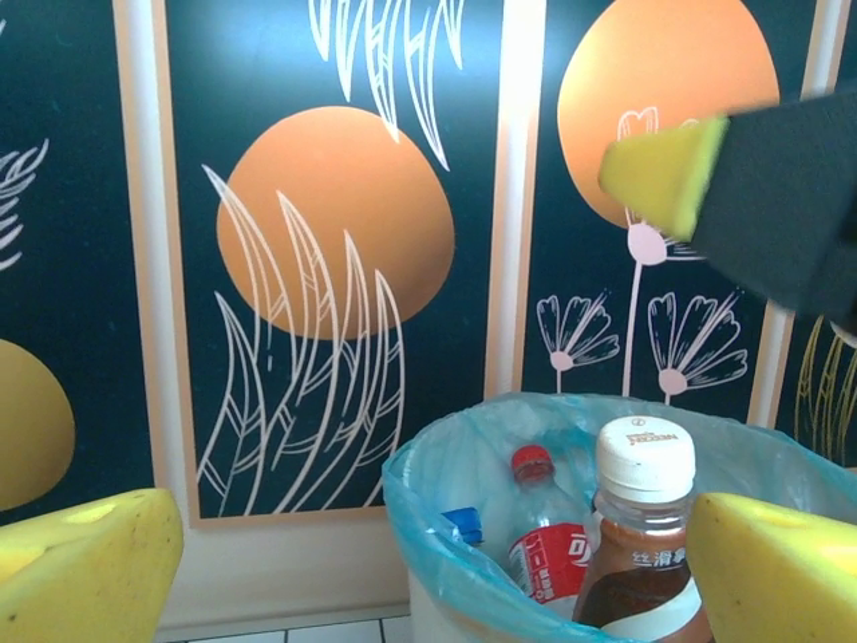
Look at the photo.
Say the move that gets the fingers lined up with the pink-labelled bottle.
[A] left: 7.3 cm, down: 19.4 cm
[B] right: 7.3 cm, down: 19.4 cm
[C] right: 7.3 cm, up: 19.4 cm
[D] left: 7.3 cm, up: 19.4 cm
B
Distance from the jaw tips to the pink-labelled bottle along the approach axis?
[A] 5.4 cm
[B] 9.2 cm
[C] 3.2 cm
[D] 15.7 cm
D
